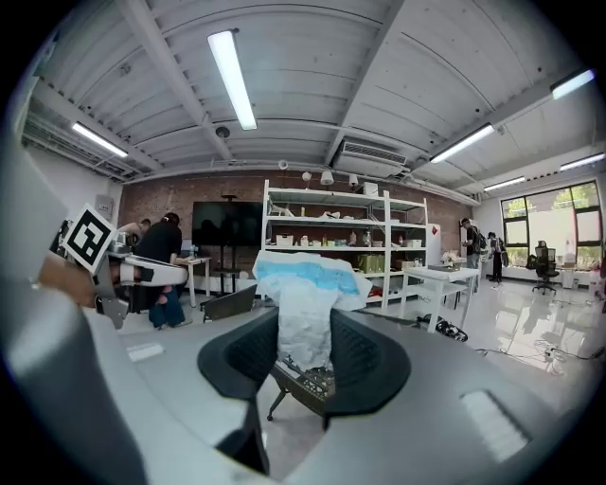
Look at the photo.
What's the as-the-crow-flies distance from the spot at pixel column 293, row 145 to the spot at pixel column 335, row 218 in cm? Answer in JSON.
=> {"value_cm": 160}
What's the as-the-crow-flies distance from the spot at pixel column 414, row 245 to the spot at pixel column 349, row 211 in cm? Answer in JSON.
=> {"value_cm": 140}
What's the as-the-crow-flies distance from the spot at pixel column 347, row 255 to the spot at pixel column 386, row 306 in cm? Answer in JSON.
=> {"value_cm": 116}
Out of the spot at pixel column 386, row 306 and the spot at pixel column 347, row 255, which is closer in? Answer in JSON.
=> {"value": "spot at pixel column 386, row 306"}
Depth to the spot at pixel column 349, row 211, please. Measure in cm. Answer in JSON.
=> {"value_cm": 273}
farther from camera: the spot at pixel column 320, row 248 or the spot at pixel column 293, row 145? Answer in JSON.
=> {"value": "spot at pixel column 293, row 145"}
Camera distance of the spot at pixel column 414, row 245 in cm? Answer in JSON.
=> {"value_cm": 228}
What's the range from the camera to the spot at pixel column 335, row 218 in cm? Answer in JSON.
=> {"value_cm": 215}
